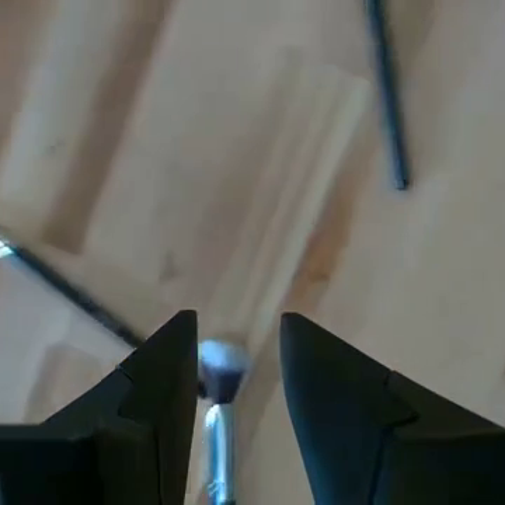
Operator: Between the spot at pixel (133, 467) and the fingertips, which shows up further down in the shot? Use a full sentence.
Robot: In the shot, the spot at pixel (133, 467) appears further down.
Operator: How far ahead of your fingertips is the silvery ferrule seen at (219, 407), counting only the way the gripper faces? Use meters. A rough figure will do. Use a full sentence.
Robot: The forward distance from the fingertips along the gripper's pointing direction to the silvery ferrule seen at (219, 407) is 0.07m.
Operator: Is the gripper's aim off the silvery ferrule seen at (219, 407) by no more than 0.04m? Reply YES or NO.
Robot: NO
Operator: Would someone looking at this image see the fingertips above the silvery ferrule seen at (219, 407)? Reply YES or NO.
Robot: YES.
